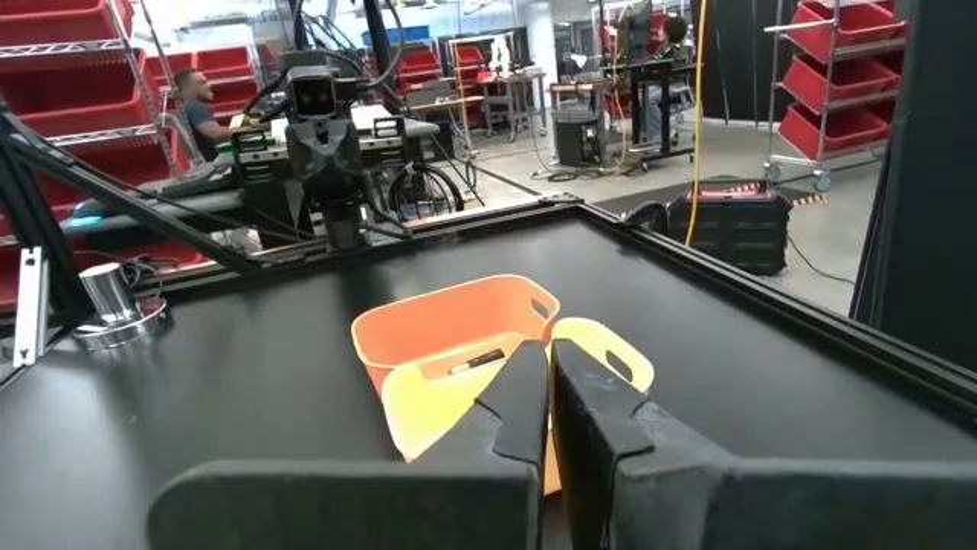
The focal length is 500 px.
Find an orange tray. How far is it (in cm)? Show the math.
Location: (443, 327)
Opposite edges: (359, 356), (554, 299)
Span in the image = √((554 − 359)² + (356 − 299)²) = 203 px
Physical span ≈ 16.2 cm
Distance = focal length × physical span / span in the image = 500 × 16.2 / 203 = 39.9 cm
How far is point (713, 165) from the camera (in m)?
3.664
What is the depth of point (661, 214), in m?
0.678
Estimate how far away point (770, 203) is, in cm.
217.8
